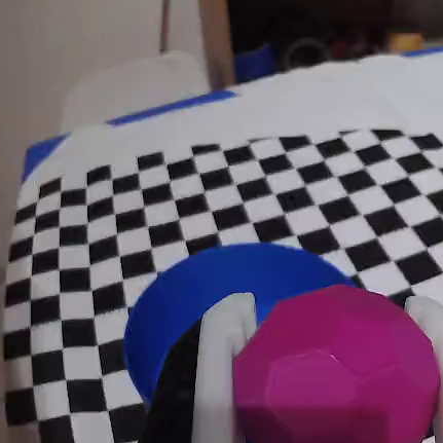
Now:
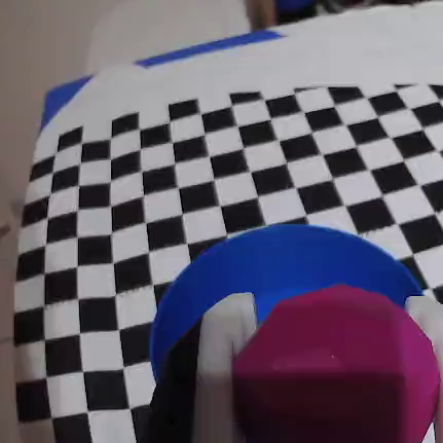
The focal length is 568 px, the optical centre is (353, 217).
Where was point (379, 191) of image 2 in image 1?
[326, 222]
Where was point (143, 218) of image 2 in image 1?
[117, 252]
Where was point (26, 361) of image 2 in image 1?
[14, 373]
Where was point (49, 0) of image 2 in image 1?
[21, 71]
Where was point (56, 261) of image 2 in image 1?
[40, 289]
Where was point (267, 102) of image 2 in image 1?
[225, 152]
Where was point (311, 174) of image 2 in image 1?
[265, 210]
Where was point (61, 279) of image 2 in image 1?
[45, 303]
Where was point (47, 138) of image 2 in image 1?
[29, 188]
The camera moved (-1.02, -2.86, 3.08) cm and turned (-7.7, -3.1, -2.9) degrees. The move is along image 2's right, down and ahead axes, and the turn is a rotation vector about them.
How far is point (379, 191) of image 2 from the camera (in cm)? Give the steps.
In image 1: (326, 222)
Lens distortion: small
Corrected for the turn = (326, 222) rotated by (7.7, 3.1, 2.9) degrees = (358, 145)
Shift in y = 145 - 191 = -46 px
Pixels from centre = 145 - 217 = -72 px
Depth = (focal length × move down - pixels from centre × move ahead) / shift = (568 × (-2.86) - (-72) × 3.08) / (-46) = (-1624.48 - (-221.76)) / (-46) = -1402.72 / (-46) = 30.5 cm
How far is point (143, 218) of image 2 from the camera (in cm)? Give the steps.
In image 1: (117, 252)
Lens distortion: too large to triangulate
Depth by eye ≈ 28.5 cm
